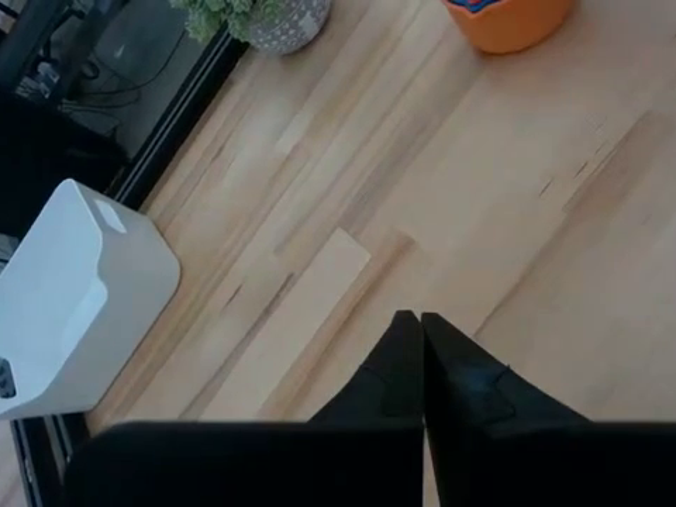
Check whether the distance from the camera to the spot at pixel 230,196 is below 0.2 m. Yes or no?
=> no
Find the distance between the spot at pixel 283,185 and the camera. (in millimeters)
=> 399 mm
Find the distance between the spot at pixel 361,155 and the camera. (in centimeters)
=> 35.6 cm
